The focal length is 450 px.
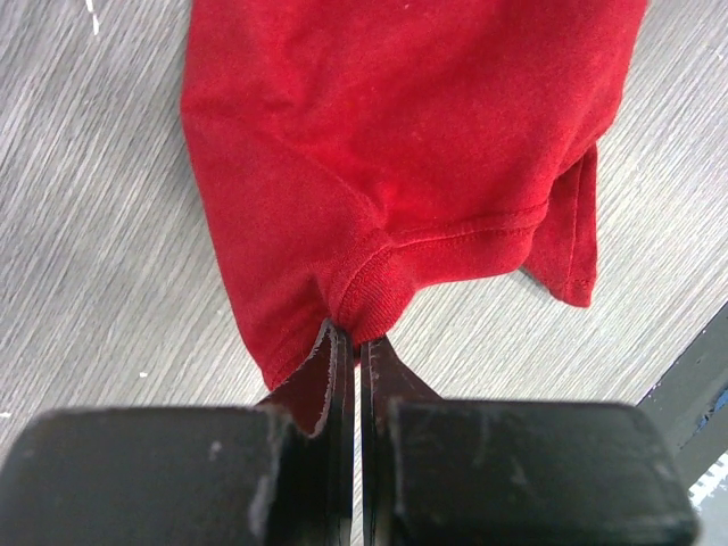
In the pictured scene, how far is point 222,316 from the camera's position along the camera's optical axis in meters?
0.216

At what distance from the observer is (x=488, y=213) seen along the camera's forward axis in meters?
0.176

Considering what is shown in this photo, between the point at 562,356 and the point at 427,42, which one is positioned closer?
the point at 427,42

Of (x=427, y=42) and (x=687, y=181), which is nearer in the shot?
(x=427, y=42)

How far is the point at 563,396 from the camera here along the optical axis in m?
0.286

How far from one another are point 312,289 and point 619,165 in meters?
0.187

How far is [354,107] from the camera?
0.178m

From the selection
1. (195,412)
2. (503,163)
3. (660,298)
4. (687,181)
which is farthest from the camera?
(660,298)

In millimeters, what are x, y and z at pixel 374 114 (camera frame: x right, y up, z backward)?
(4, 64, -178)

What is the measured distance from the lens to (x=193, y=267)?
0.205 meters

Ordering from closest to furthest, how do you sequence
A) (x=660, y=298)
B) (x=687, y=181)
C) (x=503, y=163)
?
1. (x=503, y=163)
2. (x=687, y=181)
3. (x=660, y=298)

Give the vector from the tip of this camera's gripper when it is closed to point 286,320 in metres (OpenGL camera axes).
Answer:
(-0.024, 0.003, -0.008)

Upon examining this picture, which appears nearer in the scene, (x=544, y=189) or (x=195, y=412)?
(x=195, y=412)

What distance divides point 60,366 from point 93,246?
0.206 feet

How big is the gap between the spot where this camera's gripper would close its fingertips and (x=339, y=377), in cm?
5.5

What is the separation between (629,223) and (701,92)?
7.4cm

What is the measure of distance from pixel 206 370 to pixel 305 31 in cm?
16.2

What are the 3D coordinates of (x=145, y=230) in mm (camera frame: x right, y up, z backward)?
(-97, 20, -195)

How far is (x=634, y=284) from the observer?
26.7cm

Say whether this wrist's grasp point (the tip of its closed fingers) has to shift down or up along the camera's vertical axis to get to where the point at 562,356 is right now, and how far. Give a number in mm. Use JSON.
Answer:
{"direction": "down", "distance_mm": 32}

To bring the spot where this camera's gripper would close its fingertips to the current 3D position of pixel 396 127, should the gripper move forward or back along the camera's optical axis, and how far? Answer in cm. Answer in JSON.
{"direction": "forward", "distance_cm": 2.7}

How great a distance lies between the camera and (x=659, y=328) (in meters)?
0.284

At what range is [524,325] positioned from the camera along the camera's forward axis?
10.20 inches

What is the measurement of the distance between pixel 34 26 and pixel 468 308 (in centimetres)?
22.5

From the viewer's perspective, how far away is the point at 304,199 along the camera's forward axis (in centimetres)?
15.7

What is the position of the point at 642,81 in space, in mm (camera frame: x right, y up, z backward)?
(139, 98, -222)

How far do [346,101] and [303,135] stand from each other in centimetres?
2.2
